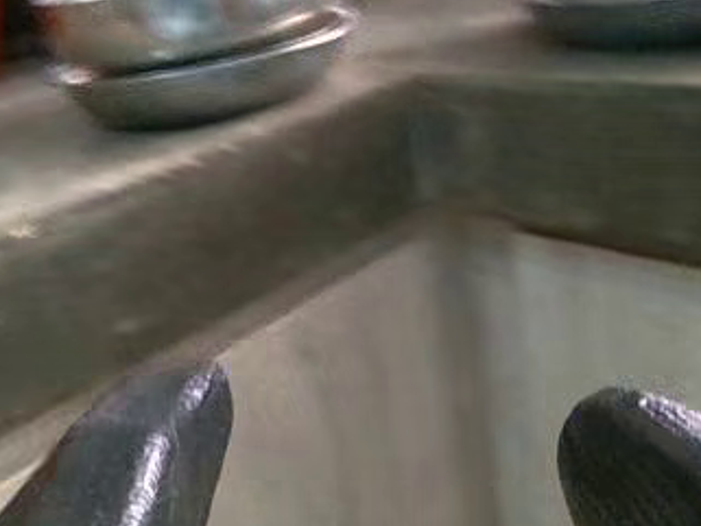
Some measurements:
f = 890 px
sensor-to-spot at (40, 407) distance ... 36.0 cm
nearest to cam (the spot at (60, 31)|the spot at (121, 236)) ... the spot at (121, 236)
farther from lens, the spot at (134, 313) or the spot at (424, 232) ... the spot at (424, 232)
